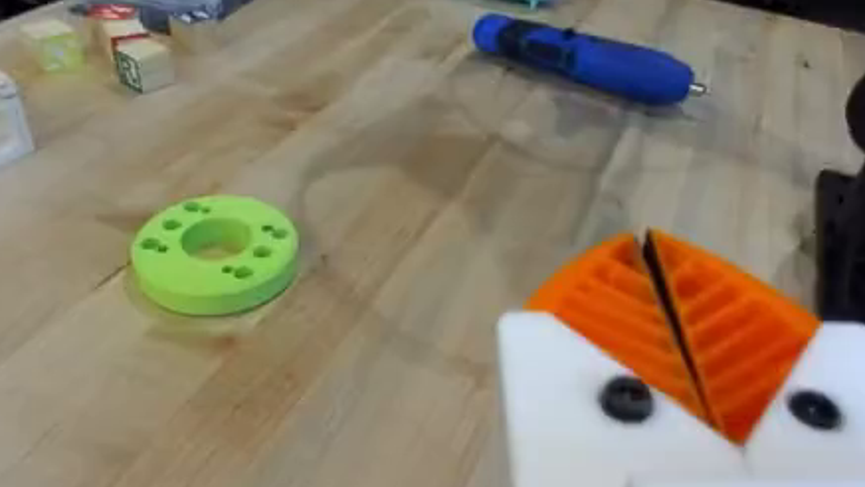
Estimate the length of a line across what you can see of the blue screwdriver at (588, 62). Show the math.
Physical size ≈ 4.2 cm
Edges: (582, 81), (597, 36)
Size in pixels = √((597 − 582)² + (81 − 36)²) = 47 px
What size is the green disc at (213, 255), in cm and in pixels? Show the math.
Physical size ≈ 8.6 cm
Edges: (131, 255), (295, 255)
Size in pixels = 295 − 131 = 164 px
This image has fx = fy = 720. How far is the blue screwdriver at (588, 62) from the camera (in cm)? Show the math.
Depth = focal length × physical size ÷ size in pixels = 720 × 4.2 ÷ 47 = 64.3 cm
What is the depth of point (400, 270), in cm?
43.0
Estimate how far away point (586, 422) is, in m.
0.11
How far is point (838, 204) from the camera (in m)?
0.52
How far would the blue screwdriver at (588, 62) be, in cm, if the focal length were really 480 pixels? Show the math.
Depth = focal length × physical size ÷ size in pixels = 480 × 4.2 ÷ 47 = 42.9 cm
